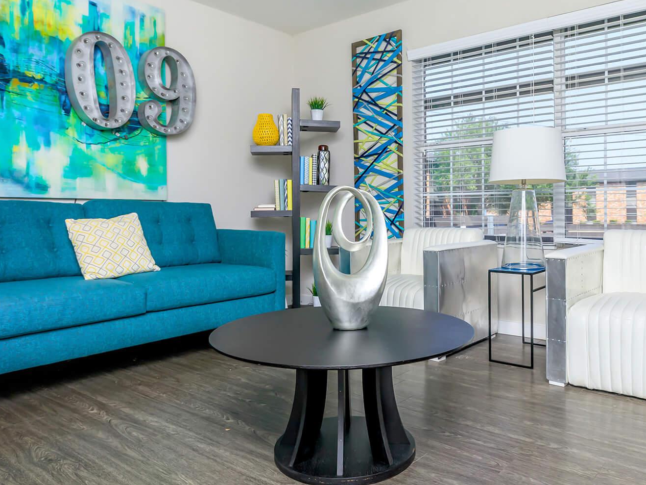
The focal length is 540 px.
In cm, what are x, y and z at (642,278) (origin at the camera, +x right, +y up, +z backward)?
(169, -19, -263)

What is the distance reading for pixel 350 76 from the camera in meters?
4.64

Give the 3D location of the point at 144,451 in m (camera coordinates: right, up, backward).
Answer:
(-0.61, -0.74, -2.11)

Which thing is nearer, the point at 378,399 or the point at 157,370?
the point at 378,399

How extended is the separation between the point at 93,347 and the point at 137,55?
218cm

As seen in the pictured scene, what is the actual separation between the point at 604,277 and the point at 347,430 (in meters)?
1.72

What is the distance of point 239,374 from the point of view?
301 cm

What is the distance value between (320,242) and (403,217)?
2449mm

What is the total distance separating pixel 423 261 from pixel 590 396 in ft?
4.06

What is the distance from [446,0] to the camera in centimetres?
392

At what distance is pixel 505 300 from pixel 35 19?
349 centimetres

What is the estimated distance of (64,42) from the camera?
376 cm

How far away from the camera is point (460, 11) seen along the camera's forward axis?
3.84 m

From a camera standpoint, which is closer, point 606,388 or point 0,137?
point 606,388

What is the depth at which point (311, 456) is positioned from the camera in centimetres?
190

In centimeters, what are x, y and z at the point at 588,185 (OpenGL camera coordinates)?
(172, 37, -322)

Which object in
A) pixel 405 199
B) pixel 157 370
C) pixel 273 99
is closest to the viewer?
pixel 157 370

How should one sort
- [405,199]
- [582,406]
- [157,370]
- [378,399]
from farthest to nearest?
[405,199] > [157,370] > [582,406] > [378,399]

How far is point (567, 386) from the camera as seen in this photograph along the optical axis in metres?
2.52

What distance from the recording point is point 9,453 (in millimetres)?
2190

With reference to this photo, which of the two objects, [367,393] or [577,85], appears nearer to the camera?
[367,393]

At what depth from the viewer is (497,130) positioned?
3153 millimetres

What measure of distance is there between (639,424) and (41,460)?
2.21 metres
